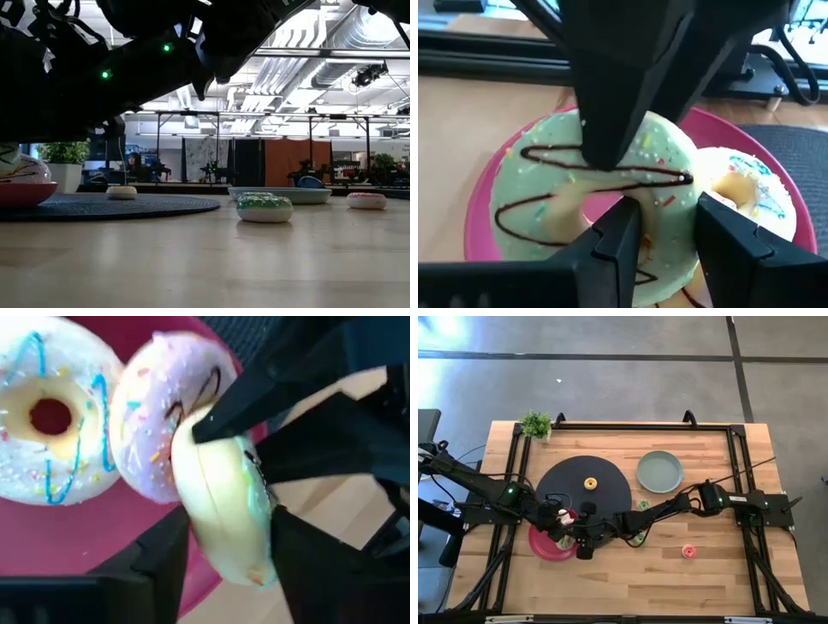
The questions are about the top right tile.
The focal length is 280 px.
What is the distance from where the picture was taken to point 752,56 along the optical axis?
1.044 feet

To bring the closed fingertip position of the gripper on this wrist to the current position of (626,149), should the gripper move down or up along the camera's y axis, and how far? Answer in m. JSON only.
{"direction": "up", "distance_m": 0.021}

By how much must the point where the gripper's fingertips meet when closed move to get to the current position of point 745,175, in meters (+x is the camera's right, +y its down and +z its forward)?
(0.052, -0.006, 0.047)

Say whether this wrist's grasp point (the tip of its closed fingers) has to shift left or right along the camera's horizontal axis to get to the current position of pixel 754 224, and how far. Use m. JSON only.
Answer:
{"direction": "right", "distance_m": 0.018}

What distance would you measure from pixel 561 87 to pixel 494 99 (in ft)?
0.216

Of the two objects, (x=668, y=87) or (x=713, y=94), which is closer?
(x=668, y=87)

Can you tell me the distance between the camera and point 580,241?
0.220ft

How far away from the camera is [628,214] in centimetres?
8.3

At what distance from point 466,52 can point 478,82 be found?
5.1 cm

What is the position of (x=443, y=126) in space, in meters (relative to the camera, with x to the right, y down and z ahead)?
(-0.151, -0.023, 0.243)

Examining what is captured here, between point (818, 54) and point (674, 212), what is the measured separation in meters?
0.415

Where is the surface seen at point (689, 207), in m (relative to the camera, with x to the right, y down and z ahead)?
(0.023, 0.018, 0.094)

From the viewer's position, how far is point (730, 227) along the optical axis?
0.071 meters

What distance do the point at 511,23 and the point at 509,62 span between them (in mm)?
159

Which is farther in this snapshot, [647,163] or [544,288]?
[647,163]

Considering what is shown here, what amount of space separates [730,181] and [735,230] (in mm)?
93

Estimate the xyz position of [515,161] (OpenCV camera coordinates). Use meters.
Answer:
(-0.040, 0.003, 0.108)

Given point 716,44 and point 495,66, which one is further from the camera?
point 495,66

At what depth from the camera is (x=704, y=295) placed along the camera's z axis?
135 mm

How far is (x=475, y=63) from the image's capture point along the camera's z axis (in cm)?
29.4

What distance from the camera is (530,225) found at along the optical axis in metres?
0.107

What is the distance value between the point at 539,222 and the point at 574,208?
1.4 cm

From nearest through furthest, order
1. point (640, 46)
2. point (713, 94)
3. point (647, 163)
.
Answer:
1. point (640, 46)
2. point (647, 163)
3. point (713, 94)

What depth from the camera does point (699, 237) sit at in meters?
0.091

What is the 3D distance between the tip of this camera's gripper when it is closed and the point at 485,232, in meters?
0.114

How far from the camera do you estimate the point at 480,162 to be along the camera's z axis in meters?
0.216

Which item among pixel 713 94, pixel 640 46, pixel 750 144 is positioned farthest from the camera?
pixel 713 94
